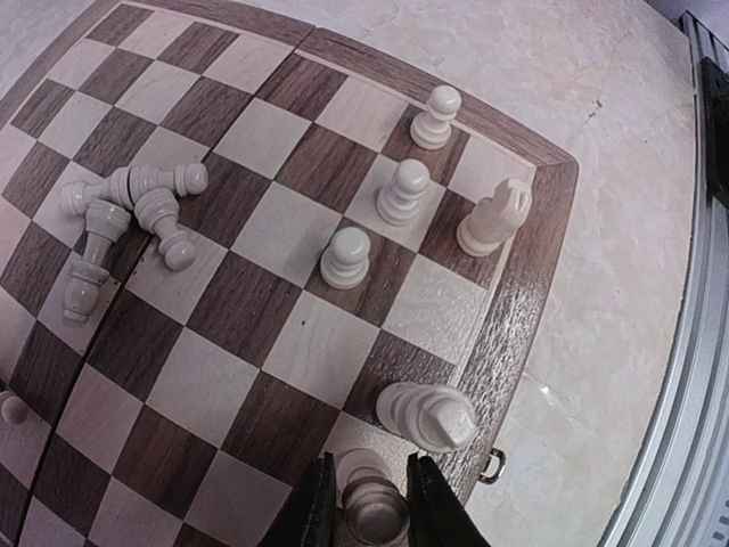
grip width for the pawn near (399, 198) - 1.1 cm
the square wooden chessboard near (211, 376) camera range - 12.3 cm
